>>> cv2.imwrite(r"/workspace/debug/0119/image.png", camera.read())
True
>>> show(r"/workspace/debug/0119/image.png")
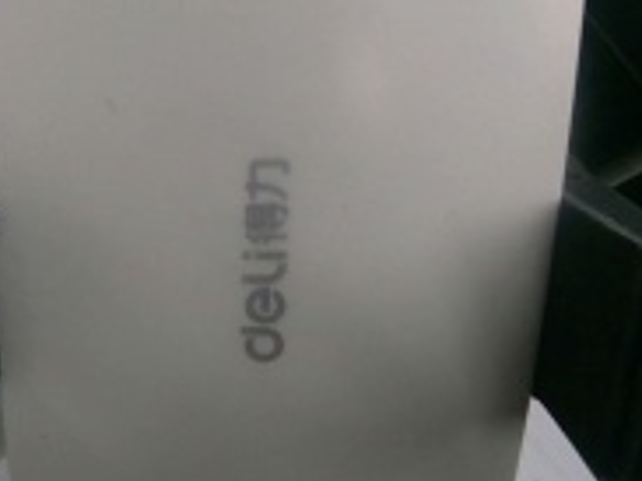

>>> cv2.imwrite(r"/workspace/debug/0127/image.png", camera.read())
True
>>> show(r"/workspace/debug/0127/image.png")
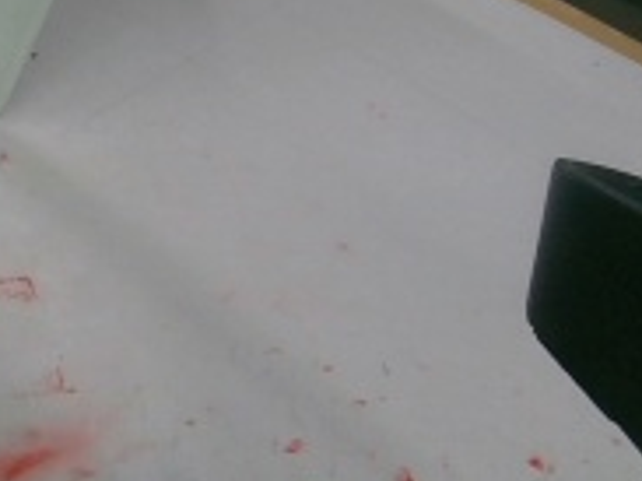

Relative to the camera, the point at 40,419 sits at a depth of 15.8cm.
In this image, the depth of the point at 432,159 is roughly 28.6cm.
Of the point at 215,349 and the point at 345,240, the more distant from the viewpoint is the point at 345,240.
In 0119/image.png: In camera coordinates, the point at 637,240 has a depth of 8.1cm.
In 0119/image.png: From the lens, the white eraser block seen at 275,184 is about 8.5cm away.
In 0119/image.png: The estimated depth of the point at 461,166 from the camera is 8.8cm.
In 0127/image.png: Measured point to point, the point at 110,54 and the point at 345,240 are 10.3cm apart.
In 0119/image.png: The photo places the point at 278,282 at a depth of 8.8cm.
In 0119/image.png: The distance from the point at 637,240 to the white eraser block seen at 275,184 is 3.7cm.
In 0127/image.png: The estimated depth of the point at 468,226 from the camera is 26.6cm.
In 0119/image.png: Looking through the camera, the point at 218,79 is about 8.2cm away.
